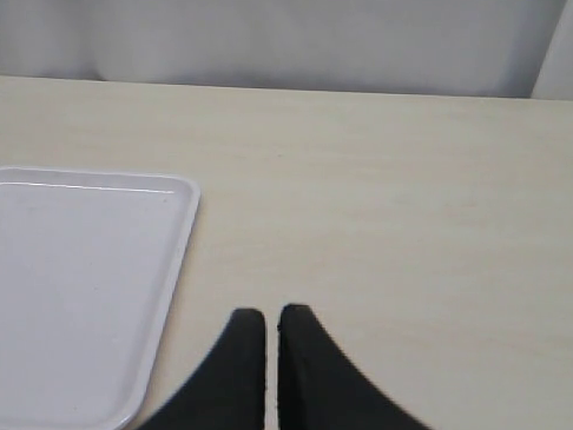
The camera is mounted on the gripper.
**Between the spot at pixel (x=244, y=369) and the spot at pixel (x=532, y=370), what's the distance in mm? Just the number.**
333

**Report the depth value at the spot at pixel (x=129, y=328). Measure in mm. Just the number.**
375

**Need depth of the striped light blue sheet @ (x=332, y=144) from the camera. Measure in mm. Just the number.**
not in frame

**Which lies at the greater depth: the spot at pixel (x=78, y=50) or the tray @ (x=30, y=296)?**
spot at pixel (x=78, y=50)

